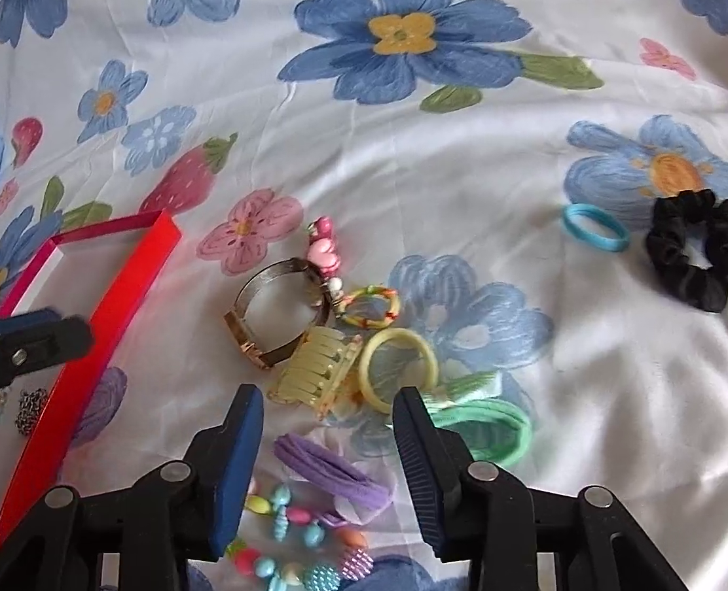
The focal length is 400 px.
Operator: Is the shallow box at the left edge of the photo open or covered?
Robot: Open
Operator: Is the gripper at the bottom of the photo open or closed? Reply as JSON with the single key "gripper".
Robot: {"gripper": "open"}
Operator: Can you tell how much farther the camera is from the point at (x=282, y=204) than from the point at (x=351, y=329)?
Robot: 73 millimeters.
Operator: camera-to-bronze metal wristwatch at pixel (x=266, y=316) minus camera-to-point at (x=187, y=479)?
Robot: 146 millimeters.
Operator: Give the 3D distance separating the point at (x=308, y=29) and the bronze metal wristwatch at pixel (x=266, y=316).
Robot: 385 millimeters.
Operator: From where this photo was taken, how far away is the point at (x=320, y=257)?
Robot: 223 millimeters.
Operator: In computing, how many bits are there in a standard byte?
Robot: Eight bits
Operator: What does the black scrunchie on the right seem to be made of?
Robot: It seems to be made of soft, gathered fabric.
